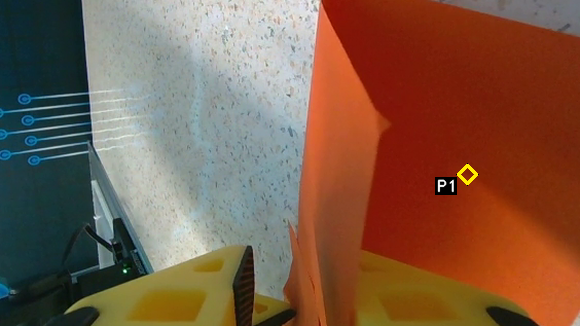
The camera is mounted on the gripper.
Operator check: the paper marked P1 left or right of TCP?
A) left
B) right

B

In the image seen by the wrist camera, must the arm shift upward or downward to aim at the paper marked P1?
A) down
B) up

B

